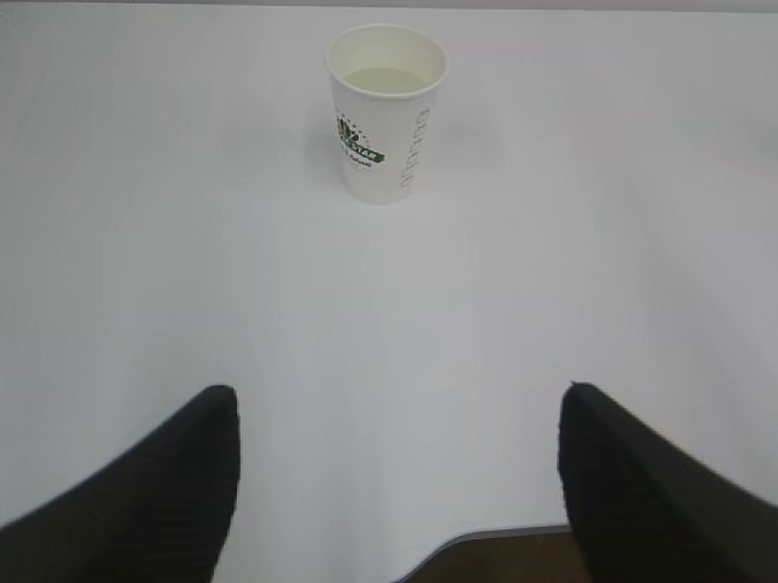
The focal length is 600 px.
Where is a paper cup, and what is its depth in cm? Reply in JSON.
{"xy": [387, 69], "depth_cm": 46.4}
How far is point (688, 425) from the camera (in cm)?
38.1
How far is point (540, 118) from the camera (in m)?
0.57
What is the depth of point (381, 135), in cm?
42.3
